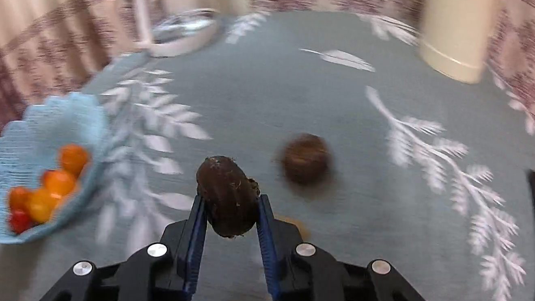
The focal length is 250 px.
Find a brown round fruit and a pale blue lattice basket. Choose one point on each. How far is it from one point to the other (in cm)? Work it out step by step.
Brown round fruit: pixel (229, 194), depth ≈ 10.9 cm
Pale blue lattice basket: pixel (26, 146), depth ≈ 27.2 cm
Offset across the image ≈ 29.6 cm
Depth offset = 27.2 - 10.9 = 16.3 cm
Distance = √(offset across the image² + depth offset²) = √(29.6² + 16.3²) = 33.8 cm
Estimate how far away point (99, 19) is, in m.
0.619
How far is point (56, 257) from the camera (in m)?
0.177
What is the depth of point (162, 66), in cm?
40.7
